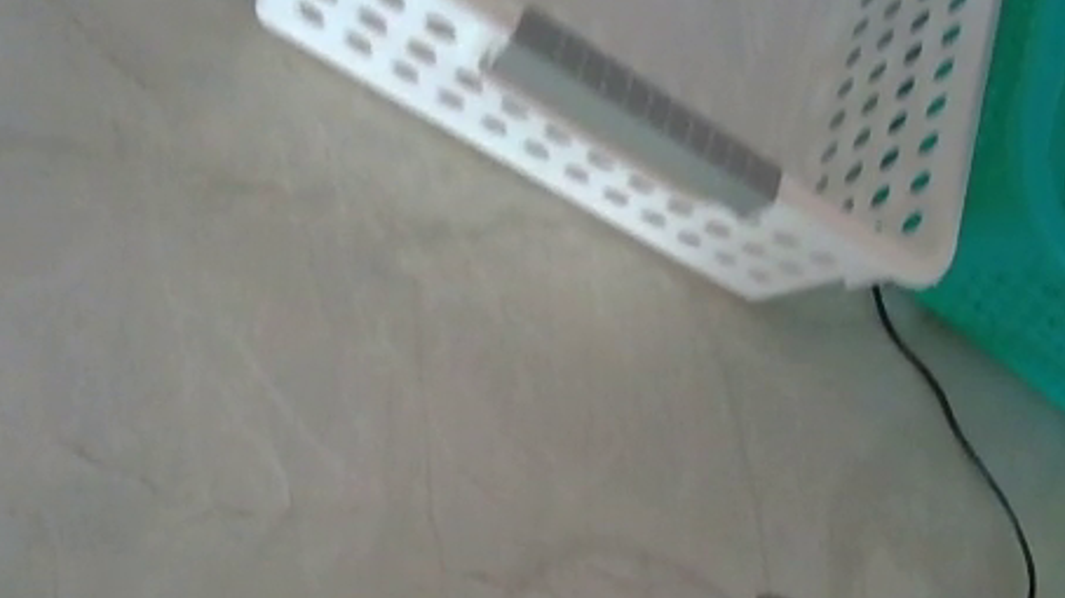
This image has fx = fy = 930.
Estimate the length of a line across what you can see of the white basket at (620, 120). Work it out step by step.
True size ≈ 21.3 cm
Opposite edges: (301, 45), (991, 45)
Size in pixels = 991 - 301 = 690 px
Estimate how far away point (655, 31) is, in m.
0.330
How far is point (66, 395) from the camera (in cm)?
22.9
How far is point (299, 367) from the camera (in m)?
0.257
